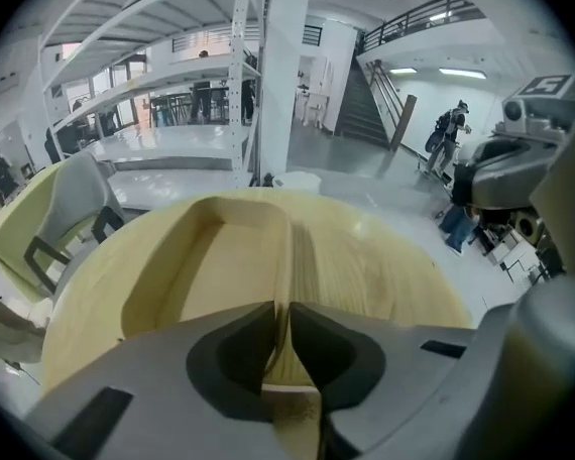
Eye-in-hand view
### Compute the depth of the surface at x=348, y=180 in camera coordinates. Use m.
1.43

### I need to know which of the surface at x=316, y=154 and the surface at x=267, y=137 is farther from the camera.
surface at x=316, y=154

### Distance from the surface at x=309, y=128 to the surface at x=316, y=154 (m)?
1.63

### Is the surface at x=331, y=96 more in the foreground than the surface at x=361, y=203?
No.

### Quick one: how much further out is the surface at x=309, y=128 than the surface at x=266, y=154 (m)?
1.62

### If I drew a straight line from the surface at x=266, y=154 to the surface at x=331, y=96, how long would it be (m)?
2.71

### If you measured straight from the surface at x=267, y=137 to the surface at x=348, y=180 with a ruler, what would you get (m)?
0.89

